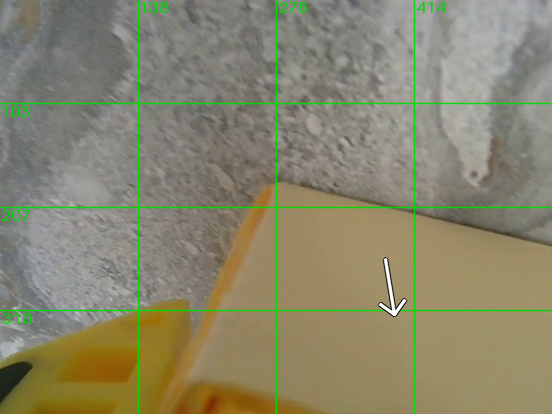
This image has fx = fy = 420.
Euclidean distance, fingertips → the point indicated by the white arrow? Approximately 4.9 cm.
